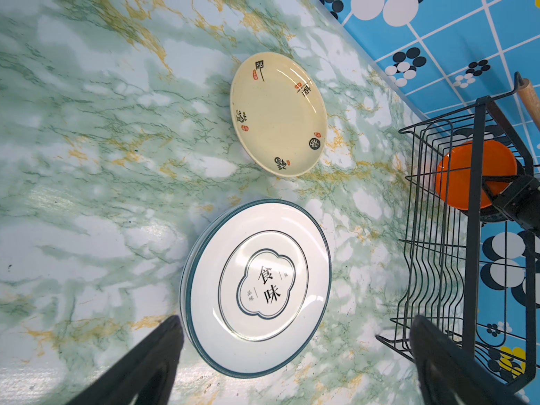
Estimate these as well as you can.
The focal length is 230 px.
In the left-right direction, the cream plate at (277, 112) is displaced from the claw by two centimetres left.
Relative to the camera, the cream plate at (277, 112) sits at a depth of thirty-two centimetres.
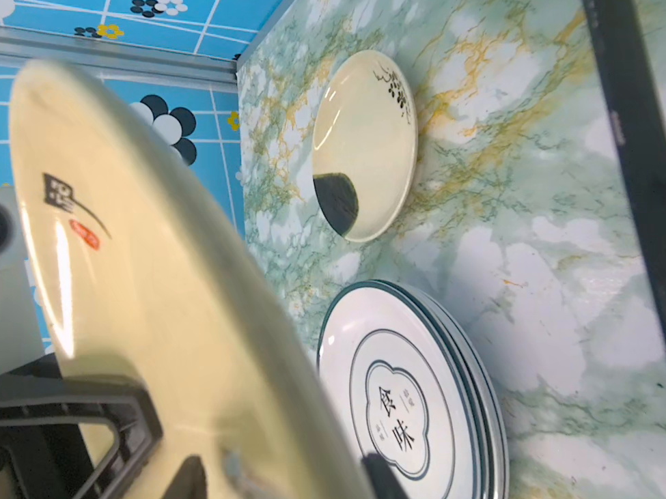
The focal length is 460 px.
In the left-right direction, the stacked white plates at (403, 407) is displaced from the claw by nine centimetres right.
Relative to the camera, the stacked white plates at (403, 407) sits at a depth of thirty-one centimetres.
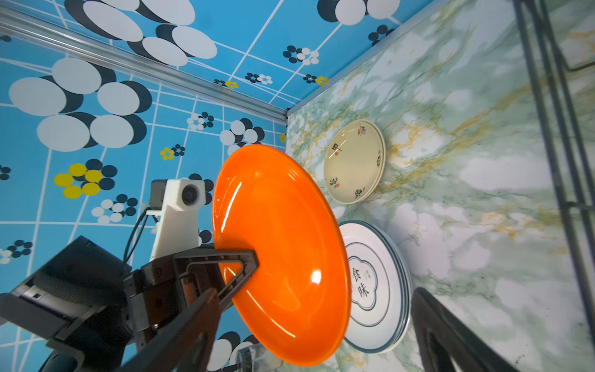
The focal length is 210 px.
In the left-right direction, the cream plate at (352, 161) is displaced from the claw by eight centimetres right.
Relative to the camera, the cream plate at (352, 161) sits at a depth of forty centimetres.
